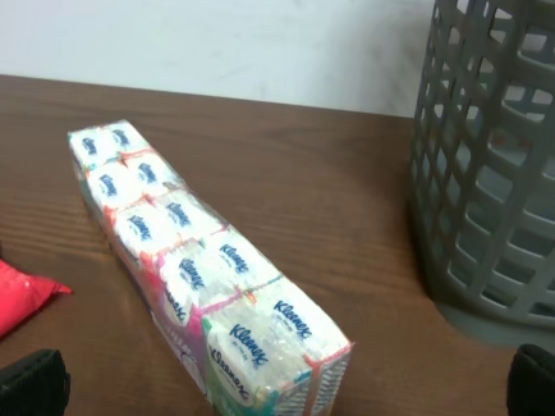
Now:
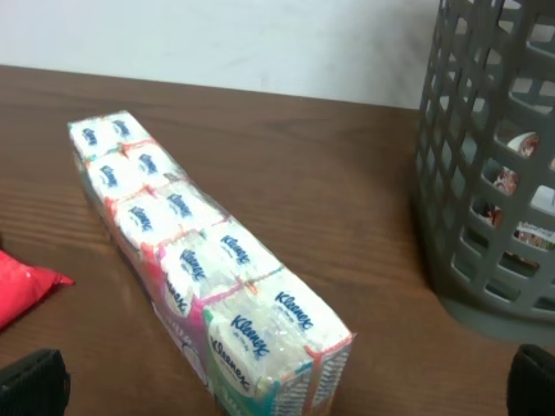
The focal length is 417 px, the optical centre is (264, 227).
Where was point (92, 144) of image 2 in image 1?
[92, 153]
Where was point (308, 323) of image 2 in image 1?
[307, 332]
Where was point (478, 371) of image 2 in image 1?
[477, 378]
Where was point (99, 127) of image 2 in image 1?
[98, 136]
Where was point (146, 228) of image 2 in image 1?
[145, 237]
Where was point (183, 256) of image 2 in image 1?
[182, 265]
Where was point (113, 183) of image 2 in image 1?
[112, 192]
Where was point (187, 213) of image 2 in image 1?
[186, 222]
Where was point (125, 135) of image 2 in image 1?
[125, 144]
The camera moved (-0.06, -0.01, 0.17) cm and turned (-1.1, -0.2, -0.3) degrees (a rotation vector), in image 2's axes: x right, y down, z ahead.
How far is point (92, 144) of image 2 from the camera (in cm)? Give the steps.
Match in image 1: (92, 153)
Lens distortion: small
With the camera's turn undone = (92, 153) rotated by (1.1, 0.2, 0.3) degrees = (93, 144)
Parallax in x = 93 − 92 = 1 px, too small to triangulate
Depth ≈ 30.7 cm
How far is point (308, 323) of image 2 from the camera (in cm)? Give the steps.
Match in image 1: (307, 332)
Lens distortion: small
With the camera's turn undone = (307, 332) rotated by (1.1, 0.2, 0.3) degrees = (308, 324)
Parallax in y = 324 − 323 = 1 px, too small to triangulate
Depth ≈ 18.9 cm
